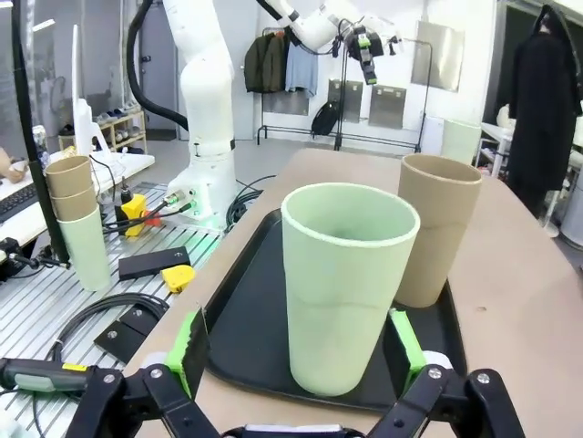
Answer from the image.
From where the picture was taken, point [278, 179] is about 26.9 inches away.
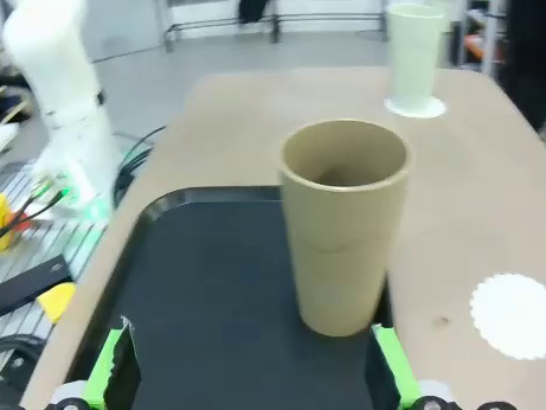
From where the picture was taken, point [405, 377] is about 4.2 inches away.
